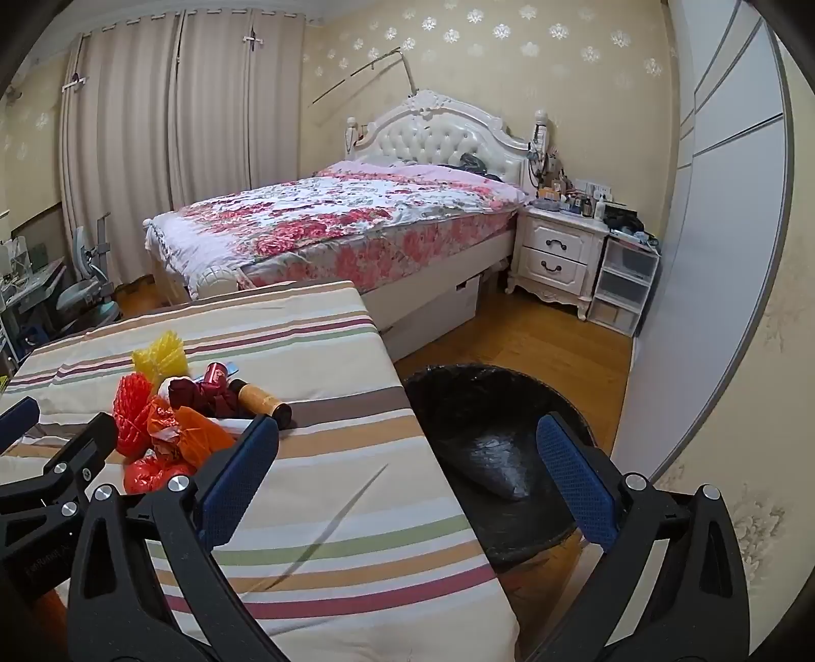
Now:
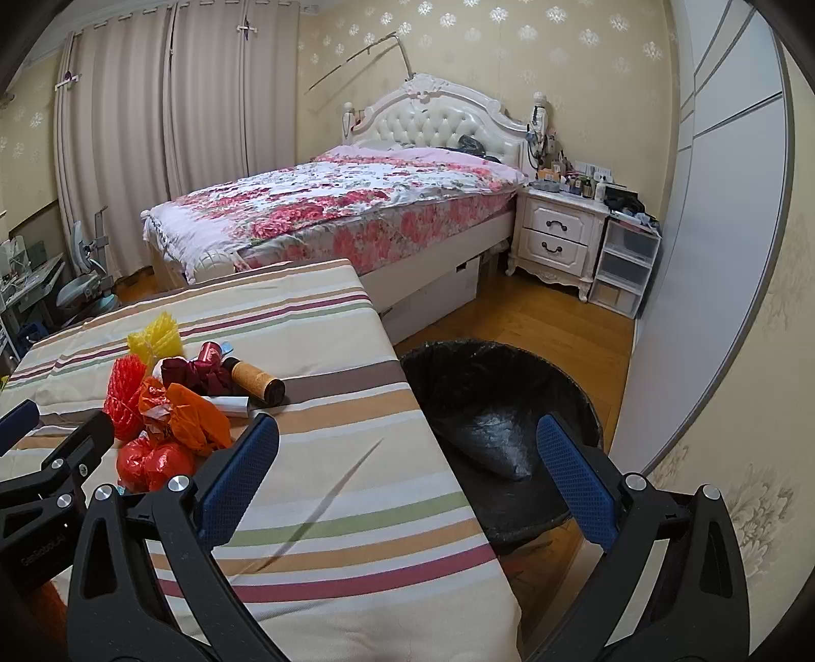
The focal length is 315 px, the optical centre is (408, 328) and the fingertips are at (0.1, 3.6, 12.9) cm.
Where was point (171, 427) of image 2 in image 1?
[180, 449]
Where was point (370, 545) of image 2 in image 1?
[376, 565]
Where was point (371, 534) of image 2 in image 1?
[377, 555]
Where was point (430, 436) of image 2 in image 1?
[433, 461]
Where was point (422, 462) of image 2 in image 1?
[425, 487]
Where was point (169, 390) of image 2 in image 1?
[179, 412]
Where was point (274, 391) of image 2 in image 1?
[281, 415]
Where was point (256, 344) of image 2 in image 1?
[262, 365]
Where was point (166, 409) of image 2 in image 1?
[175, 431]
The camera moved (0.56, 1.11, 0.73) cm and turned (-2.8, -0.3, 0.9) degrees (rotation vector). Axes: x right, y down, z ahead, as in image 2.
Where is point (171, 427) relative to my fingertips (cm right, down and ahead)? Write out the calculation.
In image 1: (180, 449)
Lens distortion: too large to triangulate
Depth by eye ≈ 16.6 cm
Right of the camera ≈ -16.7 cm
Down from the camera ≈ 7.0 cm
From the fingertips = (right, down, depth) - fingertips = (-16.7, 7.0, 16.6) - (0.1, 3.6, 12.9) = (-16.8, 3.4, 3.7) cm
If I closed now, would that point be between the fingertips? no
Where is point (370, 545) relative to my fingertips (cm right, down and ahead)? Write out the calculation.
In image 1: (376, 565)
Lens distortion: noticeable, but triangulation still works here
With the camera's turn undone = (376, 565) rotated by (2.8, 0.3, -0.9) degrees = (382, 542)
Disparity in x = 382 - 370 = 12 px
Pixels from centre = 382 - 408 = -26 px
Depth = (focal length × move right - pixels from centre × move ahead) / disparity = (315 × 0.56 - (-26) × 0.73) / 12 = (176.4 - (-18.98)) / 12 = 195.38 / 12 = 16.3 cm
Right of the camera ≈ -2.4 cm
Down from the camera ≈ 13.7 cm
From the fingertips = (right, down, depth) - fingertips = (-2.4, 13.7, 16.3) - (0.1, 3.6, 12.9) = (-2.5, 10.1, 3.4) cm
If I closed now, would that point be between the fingertips? no
